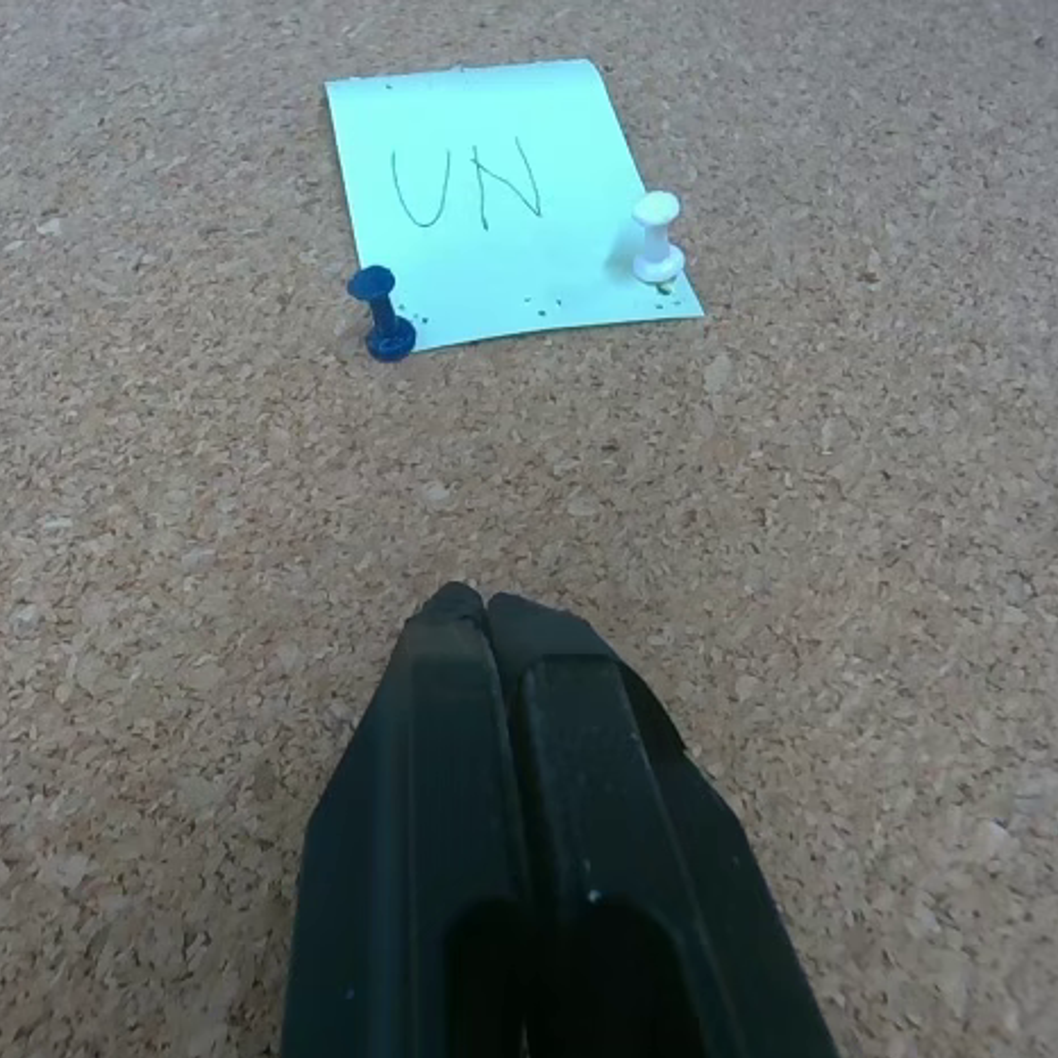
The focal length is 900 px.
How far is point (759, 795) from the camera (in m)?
0.097
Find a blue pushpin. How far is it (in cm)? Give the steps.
Pixel: (389, 321)
Edges: (367, 268), (397, 359)
Apparent size = sqrt((397 - 367)^2 + (359 - 268)^2) = 96 px
True size ≈ 1.4 cm
Distance = focal length * true size / apparent size = 900 * 1.4 / 96 = 13.1 cm
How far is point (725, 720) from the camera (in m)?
0.101
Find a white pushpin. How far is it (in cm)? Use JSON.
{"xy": [657, 234], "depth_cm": 13.3}
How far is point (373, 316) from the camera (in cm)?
12.9
